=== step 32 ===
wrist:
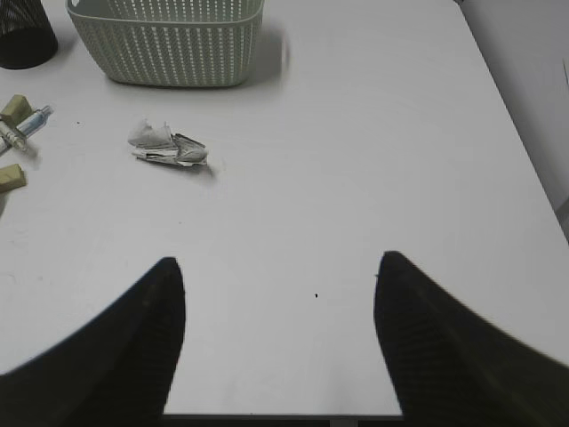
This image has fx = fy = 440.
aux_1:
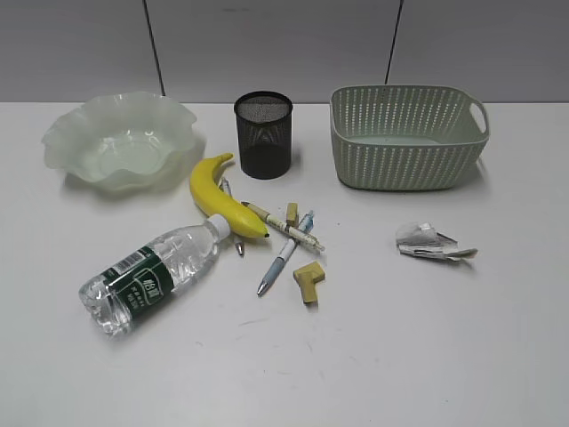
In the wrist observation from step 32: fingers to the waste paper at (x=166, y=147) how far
349 mm

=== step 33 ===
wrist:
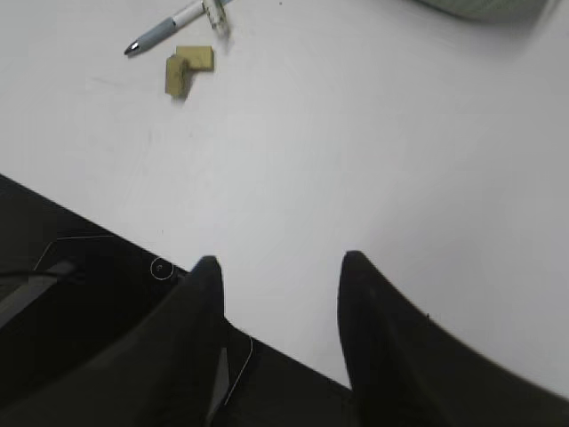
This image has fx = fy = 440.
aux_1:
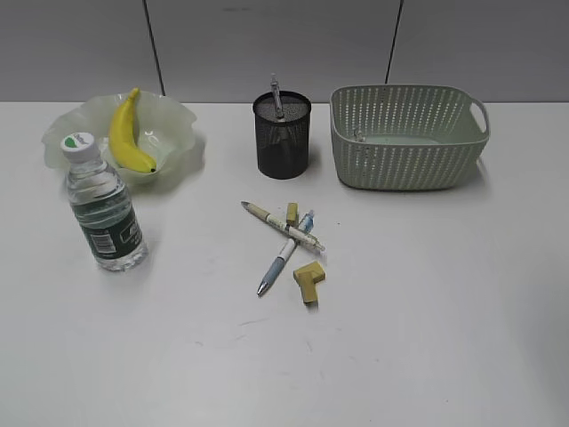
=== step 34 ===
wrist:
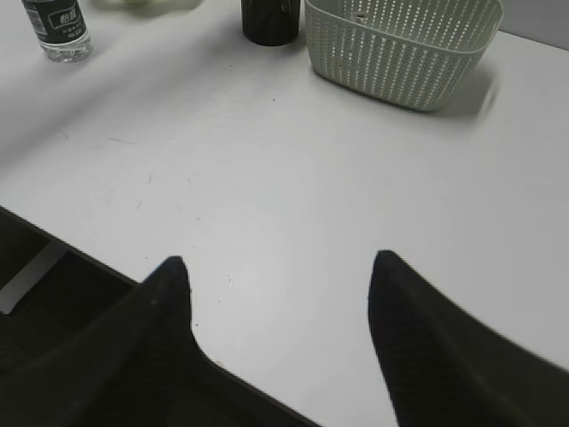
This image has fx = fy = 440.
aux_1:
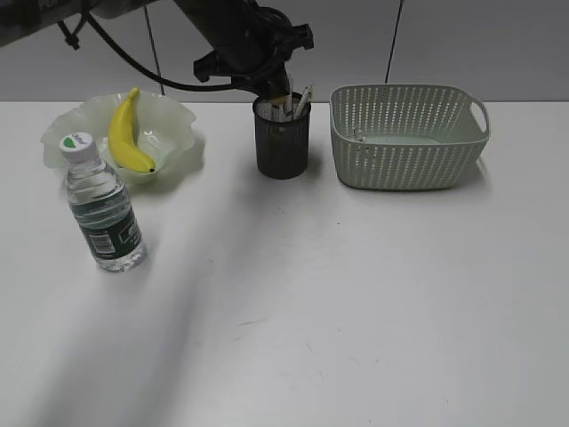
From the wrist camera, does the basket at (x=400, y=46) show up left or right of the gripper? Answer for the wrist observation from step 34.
Right

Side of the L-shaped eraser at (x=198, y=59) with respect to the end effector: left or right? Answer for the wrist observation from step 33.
Left

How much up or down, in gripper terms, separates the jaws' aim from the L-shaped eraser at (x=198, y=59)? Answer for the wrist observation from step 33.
Up 23 mm

